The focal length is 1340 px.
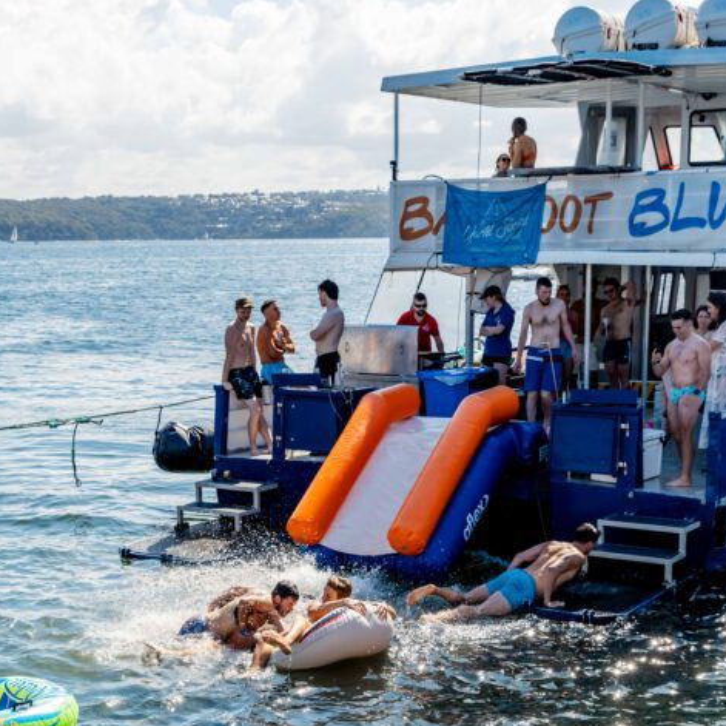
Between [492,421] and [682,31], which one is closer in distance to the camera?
[492,421]

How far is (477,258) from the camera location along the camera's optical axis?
18148 mm

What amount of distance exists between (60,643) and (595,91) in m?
11.4

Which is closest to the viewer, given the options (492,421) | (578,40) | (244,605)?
(244,605)

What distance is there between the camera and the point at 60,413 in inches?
1418

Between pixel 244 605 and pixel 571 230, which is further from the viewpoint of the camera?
pixel 571 230

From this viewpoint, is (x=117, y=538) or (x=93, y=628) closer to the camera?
(x=93, y=628)

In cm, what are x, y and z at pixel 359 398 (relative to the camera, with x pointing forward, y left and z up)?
(1742, 4, -46)

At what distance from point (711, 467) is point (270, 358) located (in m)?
6.49

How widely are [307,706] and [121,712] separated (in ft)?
5.67

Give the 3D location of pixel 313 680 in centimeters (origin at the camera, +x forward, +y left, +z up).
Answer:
(1306, 48, -312)

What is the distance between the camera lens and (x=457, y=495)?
15442 mm

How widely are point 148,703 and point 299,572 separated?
11.5ft

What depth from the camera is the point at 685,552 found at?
48.2 feet

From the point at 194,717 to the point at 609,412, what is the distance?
585 centimetres

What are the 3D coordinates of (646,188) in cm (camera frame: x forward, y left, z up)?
(1786, -375, 230)

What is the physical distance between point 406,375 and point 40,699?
7.89 m

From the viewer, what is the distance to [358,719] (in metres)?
12.1

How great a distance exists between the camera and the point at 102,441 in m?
30.8

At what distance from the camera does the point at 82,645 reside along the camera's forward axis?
1428cm

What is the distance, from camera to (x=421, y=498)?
1525 centimetres

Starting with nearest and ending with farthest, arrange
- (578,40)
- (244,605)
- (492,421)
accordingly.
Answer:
(244,605), (492,421), (578,40)

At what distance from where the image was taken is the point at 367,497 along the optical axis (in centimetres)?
1605
